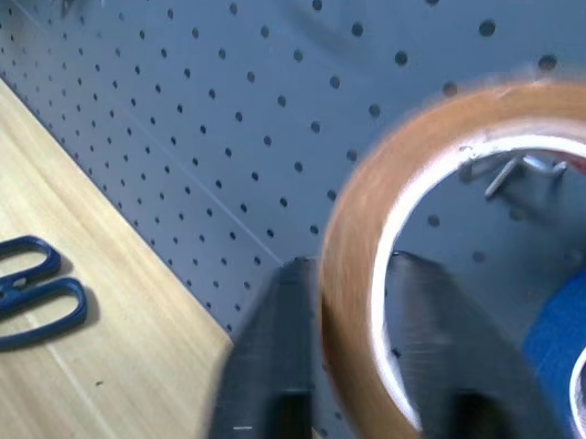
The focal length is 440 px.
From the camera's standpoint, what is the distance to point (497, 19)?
0.153 metres

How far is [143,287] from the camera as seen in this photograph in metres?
0.328

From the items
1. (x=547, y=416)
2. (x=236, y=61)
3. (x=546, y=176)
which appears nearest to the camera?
(x=547, y=416)

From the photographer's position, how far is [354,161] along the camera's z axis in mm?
203

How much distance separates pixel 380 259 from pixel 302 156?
0.136 metres

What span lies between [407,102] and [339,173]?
4.7 cm

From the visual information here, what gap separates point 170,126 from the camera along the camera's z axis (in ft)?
0.920

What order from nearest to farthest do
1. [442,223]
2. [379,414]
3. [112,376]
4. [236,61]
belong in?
[379,414]
[442,223]
[236,61]
[112,376]

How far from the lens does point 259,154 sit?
23.9cm

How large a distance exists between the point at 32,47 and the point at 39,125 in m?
0.070

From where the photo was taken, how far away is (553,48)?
0.145 metres

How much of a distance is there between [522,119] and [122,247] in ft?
1.031

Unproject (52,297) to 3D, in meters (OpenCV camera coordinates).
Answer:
(-0.163, 0.053, 0.301)

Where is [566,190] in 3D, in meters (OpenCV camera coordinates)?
(0.098, -0.011, 0.152)

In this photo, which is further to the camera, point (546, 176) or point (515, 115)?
point (546, 176)

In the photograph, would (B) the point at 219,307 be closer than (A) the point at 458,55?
No

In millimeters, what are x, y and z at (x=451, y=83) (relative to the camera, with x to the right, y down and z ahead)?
(61, -53, 168)

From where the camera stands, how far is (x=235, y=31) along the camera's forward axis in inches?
8.95

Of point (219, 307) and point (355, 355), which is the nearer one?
point (355, 355)

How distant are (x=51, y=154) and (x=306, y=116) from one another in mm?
279

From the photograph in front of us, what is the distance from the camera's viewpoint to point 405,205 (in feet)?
0.313

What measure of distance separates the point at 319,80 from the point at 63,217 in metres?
0.248

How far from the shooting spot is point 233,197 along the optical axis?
0.856ft
